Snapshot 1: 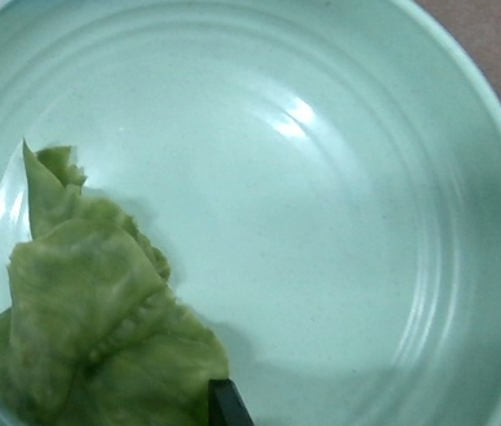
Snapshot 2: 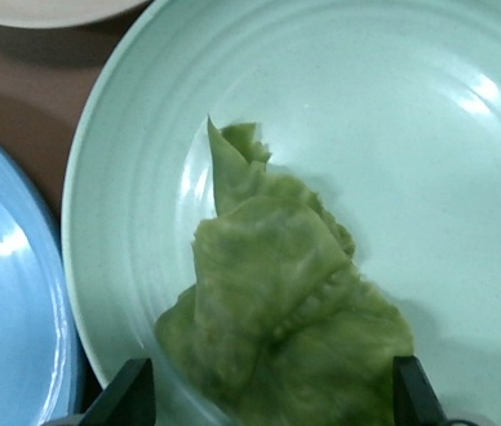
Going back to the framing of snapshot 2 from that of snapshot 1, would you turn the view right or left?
left
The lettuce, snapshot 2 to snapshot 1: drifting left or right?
left
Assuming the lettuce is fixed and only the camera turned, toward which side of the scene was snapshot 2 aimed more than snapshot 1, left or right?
left
